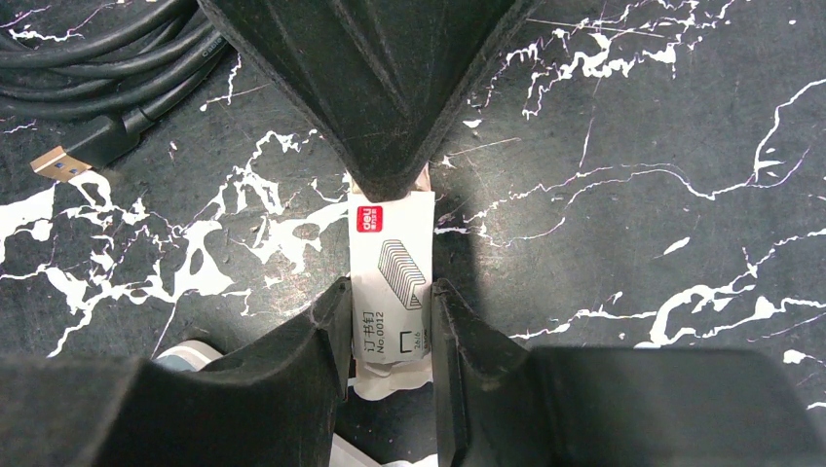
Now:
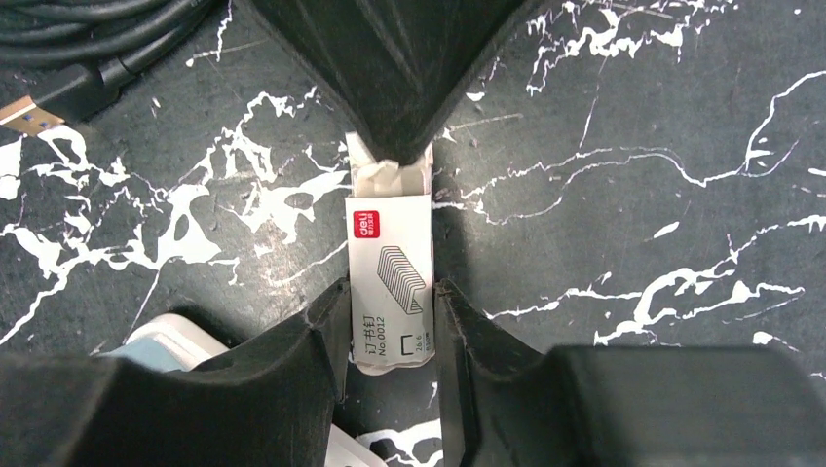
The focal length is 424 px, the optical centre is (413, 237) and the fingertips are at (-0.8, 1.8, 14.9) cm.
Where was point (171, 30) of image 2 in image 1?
[186, 79]
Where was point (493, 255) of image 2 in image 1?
[499, 278]
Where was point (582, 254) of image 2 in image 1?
[591, 274]
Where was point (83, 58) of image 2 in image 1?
[108, 110]
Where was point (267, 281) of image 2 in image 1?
[277, 311]
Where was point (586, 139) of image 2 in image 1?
[586, 159]
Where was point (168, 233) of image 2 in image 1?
[184, 268]
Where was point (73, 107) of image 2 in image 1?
[99, 154]
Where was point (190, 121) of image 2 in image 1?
[204, 161]
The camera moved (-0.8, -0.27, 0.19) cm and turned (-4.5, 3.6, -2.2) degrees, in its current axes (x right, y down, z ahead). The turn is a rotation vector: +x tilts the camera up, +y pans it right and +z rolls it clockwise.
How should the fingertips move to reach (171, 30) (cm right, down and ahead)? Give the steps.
Same point in image 1: (186, 79)
Lens distortion: small
Without the rotation = (186, 79) rotated by (4.5, -3.6, 2.2) degrees = (149, 23)
Shift in x = 149 - 171 = -22 px
Pixels from centre = 149 - 413 = -264 px
Depth = (focal length · move right - pixels from centre · move ahead) / shift = (424 · (-0.8) - (-264) · 0.19) / (-22) = (-339.2 - (-50.16)) / (-22) = -289.04 / (-22) = 13.1 cm
Right of the camera ≈ -7.6 cm
Down from the camera ≈ -6.5 cm
Offset = (right, down, depth) - fingertips = (-7.6, -6.5, 13.1) - (-0.8, 1.8, 14.9) = (-6.8, -8.3, -1.8) cm
Between the fingers? no
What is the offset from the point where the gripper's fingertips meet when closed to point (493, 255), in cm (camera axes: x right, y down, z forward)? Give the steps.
Same point in image 1: (499, 278)
Lens distortion: small
Without the rotation = (499, 278) rotated by (4.5, -3.6, 2.2) degrees = (470, 247)
Shift in x = 470 - 493 = -23 px
Pixels from centre = 470 - 413 = 57 px
Depth = (focal length · move right - pixels from centre · move ahead) / shift = (424 · (-0.8) - 57 · 0.19) / (-23) = (-339.2 - 10.83) / (-23) = -350.03 / (-23) = 15.2 cm
Right of the camera = (x - centre x) · depth / focal length = (493 - 413) · 15.2 / 424 = 2.9 cm
Down from the camera = (y - centre y) · depth / focal length = (255 - 237) · 15.2 / 424 = 0.6 cm
Offset = (right, down, depth) - fingertips = (2.9, 0.6, 15.2) - (-0.8, 1.8, 14.9) = (3.7, -1.2, 0.3) cm
Between the fingers? maybe
